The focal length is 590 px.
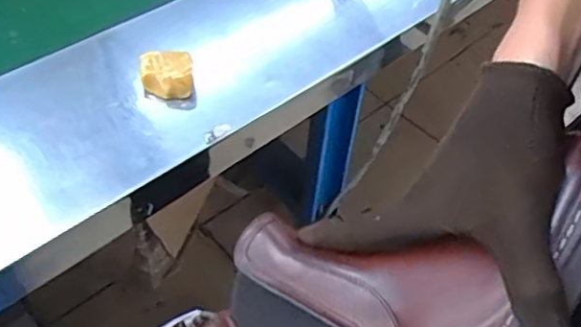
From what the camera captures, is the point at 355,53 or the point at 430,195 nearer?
the point at 430,195

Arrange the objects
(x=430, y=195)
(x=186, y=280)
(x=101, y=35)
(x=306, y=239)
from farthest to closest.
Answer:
1. (x=186, y=280)
2. (x=101, y=35)
3. (x=306, y=239)
4. (x=430, y=195)

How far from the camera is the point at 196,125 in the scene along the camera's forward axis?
25.04 inches

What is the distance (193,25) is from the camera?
0.786 m

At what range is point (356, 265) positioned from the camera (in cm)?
35.3

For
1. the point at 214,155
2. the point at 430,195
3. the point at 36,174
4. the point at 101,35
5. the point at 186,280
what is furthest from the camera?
the point at 186,280

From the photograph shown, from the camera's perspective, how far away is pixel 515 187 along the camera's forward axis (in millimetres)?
276

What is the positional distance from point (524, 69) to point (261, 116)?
1.304ft

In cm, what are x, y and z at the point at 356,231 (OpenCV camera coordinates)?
(3.9, 4.0, 35.0)

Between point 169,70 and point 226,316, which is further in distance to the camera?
point 169,70

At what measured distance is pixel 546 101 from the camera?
0.959ft

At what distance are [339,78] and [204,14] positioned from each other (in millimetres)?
211

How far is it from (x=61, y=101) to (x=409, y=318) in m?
0.474

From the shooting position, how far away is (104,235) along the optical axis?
58.0cm

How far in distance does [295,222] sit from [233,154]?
2.609 ft

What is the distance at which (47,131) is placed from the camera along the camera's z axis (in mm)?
619

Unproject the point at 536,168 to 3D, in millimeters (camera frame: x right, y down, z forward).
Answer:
(115, 2, 279)

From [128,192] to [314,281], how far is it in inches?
11.12

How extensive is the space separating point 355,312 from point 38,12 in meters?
0.642

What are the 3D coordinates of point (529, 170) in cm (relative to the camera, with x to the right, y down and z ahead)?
(11.2, 0.3, 27.8)

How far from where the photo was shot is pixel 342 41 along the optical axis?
0.758 meters

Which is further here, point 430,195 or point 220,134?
point 220,134

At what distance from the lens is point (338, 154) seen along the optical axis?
1.250 meters
